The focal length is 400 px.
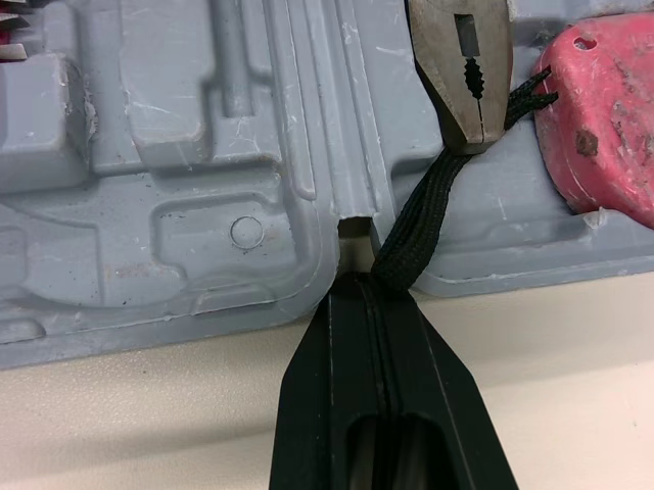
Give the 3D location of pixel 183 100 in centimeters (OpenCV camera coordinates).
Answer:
(-3.4, -3.3, 9.1)

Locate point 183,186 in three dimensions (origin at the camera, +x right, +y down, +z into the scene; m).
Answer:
(-0.035, -0.014, 0.094)

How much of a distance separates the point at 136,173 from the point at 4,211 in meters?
0.030

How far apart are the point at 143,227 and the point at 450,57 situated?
83 millimetres

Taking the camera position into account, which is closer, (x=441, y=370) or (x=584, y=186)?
(x=441, y=370)

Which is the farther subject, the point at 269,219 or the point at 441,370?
the point at 269,219

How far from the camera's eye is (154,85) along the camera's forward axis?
0.090 m

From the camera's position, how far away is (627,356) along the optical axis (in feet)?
0.335

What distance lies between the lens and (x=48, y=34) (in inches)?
3.51

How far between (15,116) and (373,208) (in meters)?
0.078

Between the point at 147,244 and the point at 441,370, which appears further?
the point at 147,244

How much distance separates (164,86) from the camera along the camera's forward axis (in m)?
0.091

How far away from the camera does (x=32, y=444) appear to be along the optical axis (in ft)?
0.277

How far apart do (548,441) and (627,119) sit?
8.0 cm

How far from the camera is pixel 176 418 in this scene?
0.088 meters

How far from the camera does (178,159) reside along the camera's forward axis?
0.292 feet

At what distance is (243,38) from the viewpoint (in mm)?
97

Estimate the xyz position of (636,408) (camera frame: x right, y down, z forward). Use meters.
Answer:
(0.078, 0.041, 0.101)

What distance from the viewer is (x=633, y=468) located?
9.9 cm

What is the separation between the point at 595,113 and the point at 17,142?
12.9 cm
